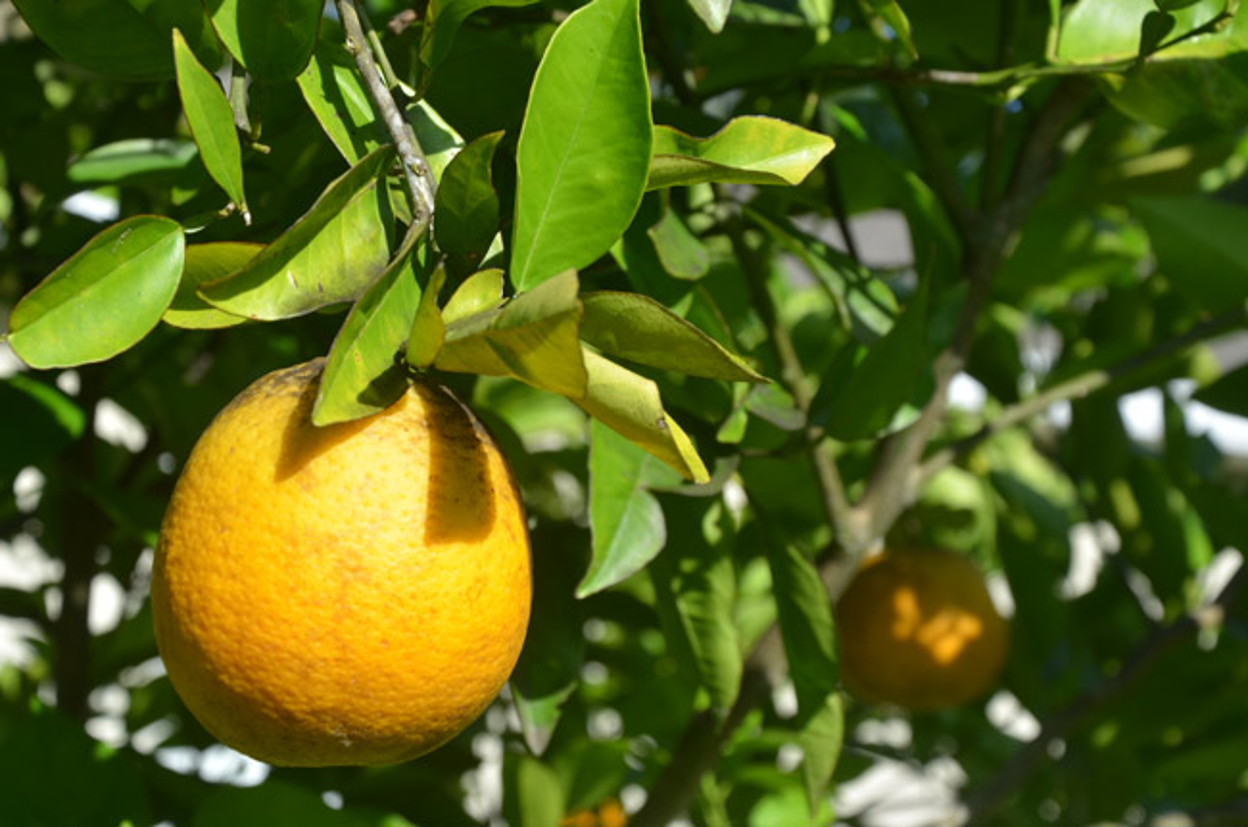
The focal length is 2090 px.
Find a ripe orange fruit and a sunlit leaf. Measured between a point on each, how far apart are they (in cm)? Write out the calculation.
Ripe orange fruit: at (340, 576), depth ≈ 43.5 cm
Sunlit leaf: at (315, 252), depth ≈ 43.1 cm
Gap in the image plane ≈ 6.7 cm
Depth gap = 43.5 - 43.1 = 0.4 cm
Straight-line distance = √(gap in the image plane² + depth gap²) = √(6.7² + 0.4²) = 6.7 cm
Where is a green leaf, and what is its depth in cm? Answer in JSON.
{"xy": [809, 662], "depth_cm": 58.6}
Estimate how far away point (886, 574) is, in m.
0.799
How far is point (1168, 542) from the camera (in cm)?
84.9
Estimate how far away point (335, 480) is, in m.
0.438
